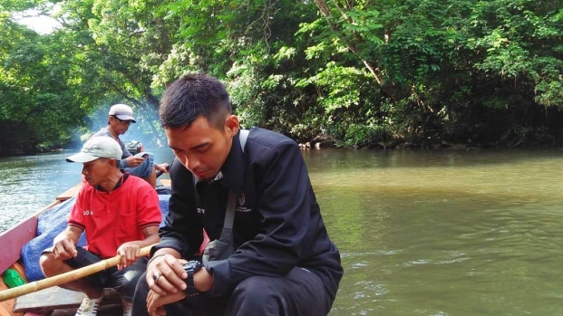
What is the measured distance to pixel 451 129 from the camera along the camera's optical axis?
51.9ft

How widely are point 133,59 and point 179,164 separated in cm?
2509

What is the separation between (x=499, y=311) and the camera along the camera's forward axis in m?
3.35

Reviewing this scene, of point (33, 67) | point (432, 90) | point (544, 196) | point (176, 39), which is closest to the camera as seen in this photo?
point (544, 196)

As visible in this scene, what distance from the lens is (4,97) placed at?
25.8 m

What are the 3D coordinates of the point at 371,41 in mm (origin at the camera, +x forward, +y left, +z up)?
(13669, -2493, 3248)

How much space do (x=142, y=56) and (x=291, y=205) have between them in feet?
75.1

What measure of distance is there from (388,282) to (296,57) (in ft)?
46.5

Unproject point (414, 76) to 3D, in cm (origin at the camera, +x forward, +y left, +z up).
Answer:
(1415, -383, 235)

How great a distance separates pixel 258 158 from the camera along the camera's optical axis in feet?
5.78

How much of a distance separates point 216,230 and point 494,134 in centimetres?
1575

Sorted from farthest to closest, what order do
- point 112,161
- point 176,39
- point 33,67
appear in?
1. point 33,67
2. point 176,39
3. point 112,161

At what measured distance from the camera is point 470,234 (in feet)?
17.2

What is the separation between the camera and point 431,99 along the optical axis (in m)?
15.9

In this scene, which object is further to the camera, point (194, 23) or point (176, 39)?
point (176, 39)

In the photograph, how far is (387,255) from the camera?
4734 millimetres

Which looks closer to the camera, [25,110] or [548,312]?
[548,312]

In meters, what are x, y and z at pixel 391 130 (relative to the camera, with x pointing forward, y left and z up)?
(16.66, -3.71, 0.92)

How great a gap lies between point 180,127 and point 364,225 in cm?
460

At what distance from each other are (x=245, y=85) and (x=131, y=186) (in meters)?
15.3

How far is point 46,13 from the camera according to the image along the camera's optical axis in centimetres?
2687

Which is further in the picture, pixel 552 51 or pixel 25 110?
pixel 25 110

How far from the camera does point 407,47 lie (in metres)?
13.1
